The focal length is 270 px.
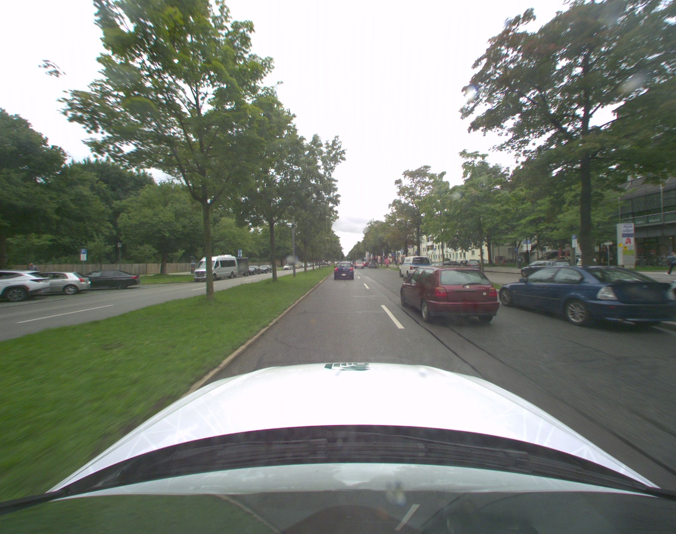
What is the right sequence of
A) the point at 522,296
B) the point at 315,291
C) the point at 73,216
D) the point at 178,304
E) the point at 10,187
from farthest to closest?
1. the point at 73,216
2. the point at 10,187
3. the point at 315,291
4. the point at 178,304
5. the point at 522,296

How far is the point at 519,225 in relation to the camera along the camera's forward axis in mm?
35383

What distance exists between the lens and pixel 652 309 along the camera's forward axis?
5.53 m

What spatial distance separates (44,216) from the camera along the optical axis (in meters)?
16.9

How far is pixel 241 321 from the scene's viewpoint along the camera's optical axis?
6141mm

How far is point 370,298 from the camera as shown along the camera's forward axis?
442 inches

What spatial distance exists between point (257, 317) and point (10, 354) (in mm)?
3832

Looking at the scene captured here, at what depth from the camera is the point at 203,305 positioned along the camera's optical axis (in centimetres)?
812

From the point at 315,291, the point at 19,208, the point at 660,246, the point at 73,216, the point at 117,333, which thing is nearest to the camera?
the point at 117,333

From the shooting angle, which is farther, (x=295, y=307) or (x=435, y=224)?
(x=435, y=224)

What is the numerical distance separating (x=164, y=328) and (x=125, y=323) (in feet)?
3.86

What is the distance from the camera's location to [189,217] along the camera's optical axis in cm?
3239

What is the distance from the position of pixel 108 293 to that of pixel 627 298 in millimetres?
25300

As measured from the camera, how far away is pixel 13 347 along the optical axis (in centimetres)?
455

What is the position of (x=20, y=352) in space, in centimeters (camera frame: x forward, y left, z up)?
(421, 477, -126)

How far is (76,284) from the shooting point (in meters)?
17.6

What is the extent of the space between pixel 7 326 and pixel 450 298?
11.8 m

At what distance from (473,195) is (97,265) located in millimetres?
46035

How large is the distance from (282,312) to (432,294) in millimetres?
4060

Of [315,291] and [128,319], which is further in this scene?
[315,291]

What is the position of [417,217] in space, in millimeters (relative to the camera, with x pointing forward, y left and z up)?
(27788, -8230, 5013)

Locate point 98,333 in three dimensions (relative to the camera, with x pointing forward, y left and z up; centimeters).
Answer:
(515, 444, -122)

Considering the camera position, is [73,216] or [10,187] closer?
[10,187]
